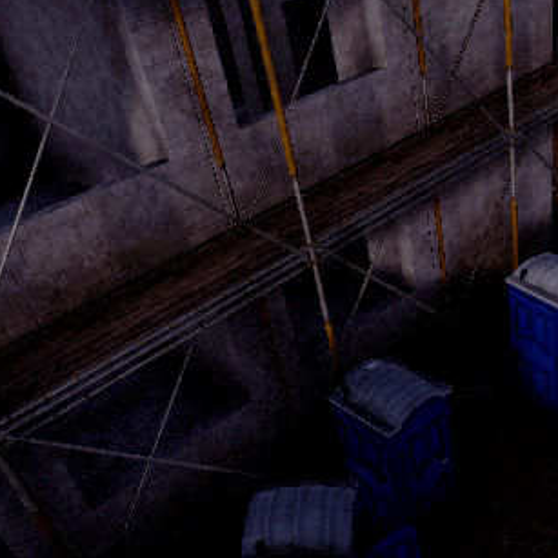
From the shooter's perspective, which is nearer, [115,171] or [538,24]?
[115,171]

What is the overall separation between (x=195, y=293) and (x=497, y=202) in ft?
25.9

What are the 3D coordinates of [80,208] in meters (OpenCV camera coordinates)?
(-2.36, -0.81, 6.91)

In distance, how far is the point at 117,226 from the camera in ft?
23.7

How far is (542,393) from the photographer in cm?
958

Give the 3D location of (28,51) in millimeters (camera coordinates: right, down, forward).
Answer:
(-4706, -4184, 11073)

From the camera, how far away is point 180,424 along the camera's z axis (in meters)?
10.8

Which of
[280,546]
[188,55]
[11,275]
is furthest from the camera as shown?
[188,55]

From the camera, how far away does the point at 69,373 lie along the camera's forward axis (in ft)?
18.8

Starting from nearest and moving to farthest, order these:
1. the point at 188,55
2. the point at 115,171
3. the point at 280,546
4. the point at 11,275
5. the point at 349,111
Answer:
1. the point at 280,546
2. the point at 11,275
3. the point at 188,55
4. the point at 349,111
5. the point at 115,171

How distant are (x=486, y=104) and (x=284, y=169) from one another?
4.22m

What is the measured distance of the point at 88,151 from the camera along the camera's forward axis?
36.2ft

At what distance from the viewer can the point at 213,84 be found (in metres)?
7.66

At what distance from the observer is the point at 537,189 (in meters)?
12.9

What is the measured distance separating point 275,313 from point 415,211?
3386mm

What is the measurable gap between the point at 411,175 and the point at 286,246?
2.63m

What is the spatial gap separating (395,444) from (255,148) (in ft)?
14.4

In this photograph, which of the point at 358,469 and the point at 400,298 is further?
the point at 400,298

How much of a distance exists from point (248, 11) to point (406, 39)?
12.8ft

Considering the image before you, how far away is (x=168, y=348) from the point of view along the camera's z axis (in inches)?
237

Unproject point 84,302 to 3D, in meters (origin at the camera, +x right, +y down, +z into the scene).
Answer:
(-2.44, 0.32, 7.17)

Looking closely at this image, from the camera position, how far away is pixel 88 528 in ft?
25.8

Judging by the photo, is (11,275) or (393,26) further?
(393,26)
